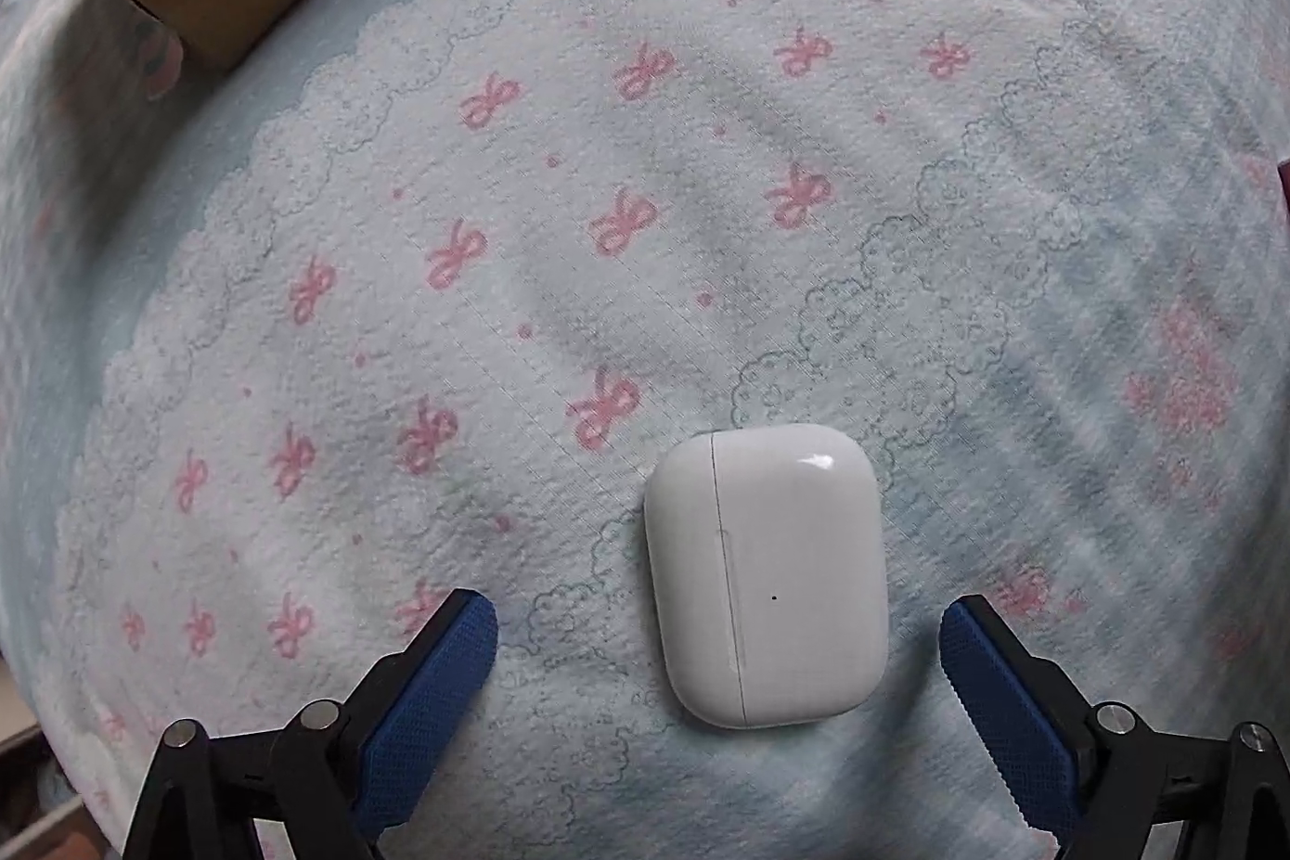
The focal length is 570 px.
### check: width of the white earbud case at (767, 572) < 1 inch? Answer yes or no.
No

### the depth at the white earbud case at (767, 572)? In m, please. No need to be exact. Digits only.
0.10

